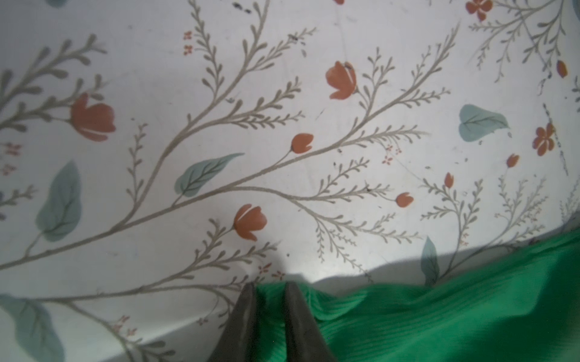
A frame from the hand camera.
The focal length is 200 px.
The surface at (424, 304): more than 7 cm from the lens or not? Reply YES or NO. YES
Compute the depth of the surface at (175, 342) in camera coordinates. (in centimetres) It's about 9.5 cm away.
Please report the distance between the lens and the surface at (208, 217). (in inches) The camera is 3.6 in from the surface at (208, 217).
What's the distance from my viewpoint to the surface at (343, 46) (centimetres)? Estimated at 9.2 cm.
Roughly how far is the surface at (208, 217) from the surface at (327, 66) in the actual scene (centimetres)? Somewhere around 8.3 cm.
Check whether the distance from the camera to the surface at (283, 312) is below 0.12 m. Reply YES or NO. YES
